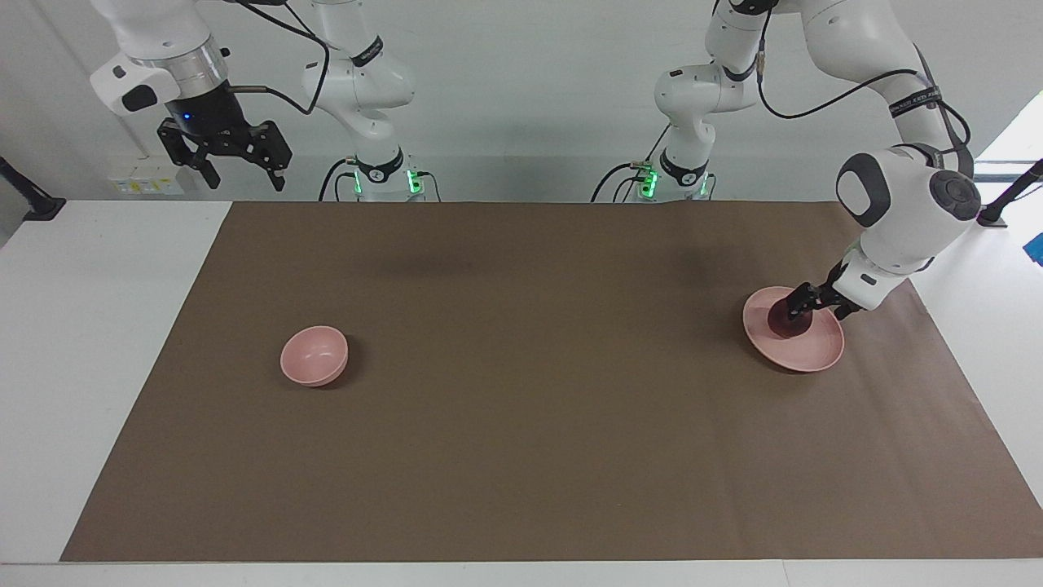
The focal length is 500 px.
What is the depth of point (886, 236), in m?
0.697
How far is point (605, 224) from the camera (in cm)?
120.7
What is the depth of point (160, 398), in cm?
92.5
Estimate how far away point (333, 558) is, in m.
0.776
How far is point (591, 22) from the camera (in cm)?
152.0
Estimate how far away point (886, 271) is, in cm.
72.0
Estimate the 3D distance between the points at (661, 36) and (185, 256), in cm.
145.6
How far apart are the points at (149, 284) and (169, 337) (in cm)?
16.7
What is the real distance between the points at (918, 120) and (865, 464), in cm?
57.0
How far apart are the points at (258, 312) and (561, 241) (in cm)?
67.4
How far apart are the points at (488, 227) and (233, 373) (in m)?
0.615
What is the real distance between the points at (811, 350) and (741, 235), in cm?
31.5
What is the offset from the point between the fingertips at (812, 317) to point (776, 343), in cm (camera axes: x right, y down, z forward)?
-2.6, 5.6, 7.9
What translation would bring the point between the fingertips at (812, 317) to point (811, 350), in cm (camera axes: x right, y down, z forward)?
3.9, 7.0, 7.0
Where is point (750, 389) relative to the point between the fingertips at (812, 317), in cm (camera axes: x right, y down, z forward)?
-10.6, 13.7, 2.2
